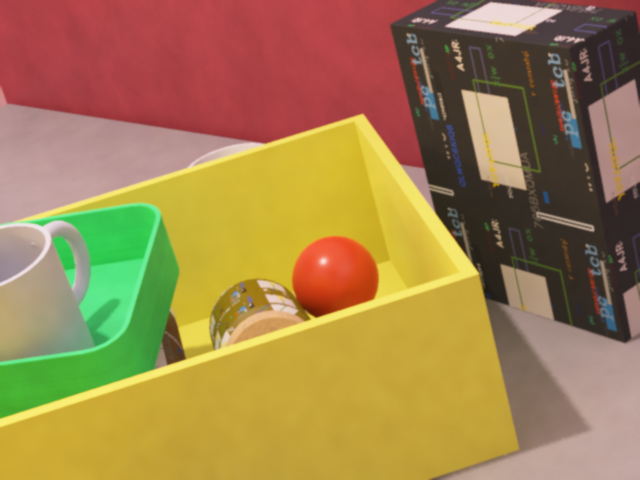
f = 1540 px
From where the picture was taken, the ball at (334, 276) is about 97.2 centimetres away.
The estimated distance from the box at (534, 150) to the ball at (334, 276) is 15.0 centimetres.
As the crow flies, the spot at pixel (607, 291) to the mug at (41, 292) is 35.5 centimetres.
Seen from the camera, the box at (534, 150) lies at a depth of 97.5 centimetres.
